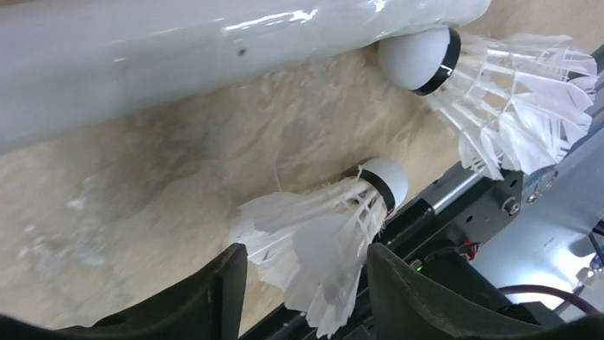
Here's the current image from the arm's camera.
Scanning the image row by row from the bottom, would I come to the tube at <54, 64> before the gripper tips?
No.
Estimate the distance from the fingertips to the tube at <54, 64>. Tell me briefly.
Distance from the fingertips to the tube at <54, 64>: 0.102 meters.
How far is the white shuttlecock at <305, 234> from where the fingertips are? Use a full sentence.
The straight-line distance between the gripper tips and the white shuttlecock at <305, 234> is 0.010 meters.
